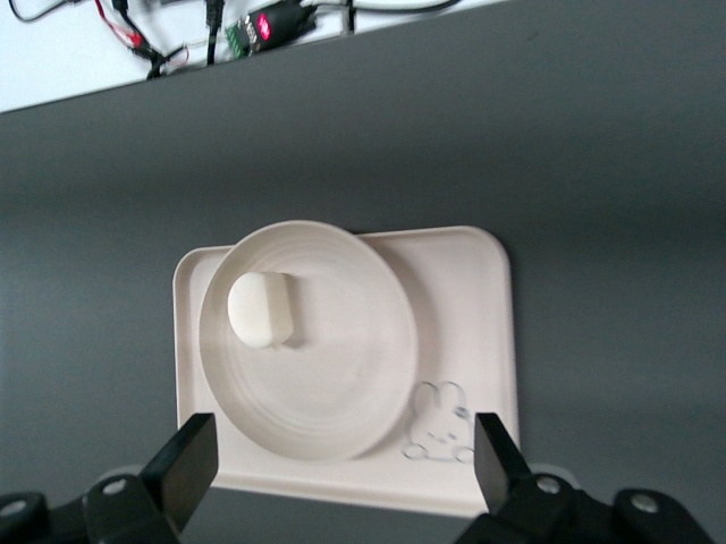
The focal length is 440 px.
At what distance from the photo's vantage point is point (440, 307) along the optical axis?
1.150ft

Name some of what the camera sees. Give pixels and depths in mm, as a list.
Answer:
- plate (340, 375): 376 mm

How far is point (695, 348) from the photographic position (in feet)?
0.984

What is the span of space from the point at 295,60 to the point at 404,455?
0.356 metres

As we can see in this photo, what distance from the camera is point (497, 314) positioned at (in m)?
0.337

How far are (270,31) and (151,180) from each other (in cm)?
18.8

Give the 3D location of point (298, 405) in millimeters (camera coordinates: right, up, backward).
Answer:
(-59, -116, -388)

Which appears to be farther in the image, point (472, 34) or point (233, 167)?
point (233, 167)

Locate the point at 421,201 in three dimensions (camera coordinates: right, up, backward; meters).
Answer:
(0.045, 0.059, -0.359)

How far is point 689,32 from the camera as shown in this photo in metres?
0.304

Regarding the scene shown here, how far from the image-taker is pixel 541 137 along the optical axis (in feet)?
1.089

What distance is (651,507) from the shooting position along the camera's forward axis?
9.2 cm

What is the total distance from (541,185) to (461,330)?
0.127 m

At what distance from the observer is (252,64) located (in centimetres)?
40.8

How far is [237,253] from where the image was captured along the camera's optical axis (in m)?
0.387

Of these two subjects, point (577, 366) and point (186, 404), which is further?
point (186, 404)

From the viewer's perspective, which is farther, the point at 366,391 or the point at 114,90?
the point at 114,90

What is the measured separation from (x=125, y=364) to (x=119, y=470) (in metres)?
0.111
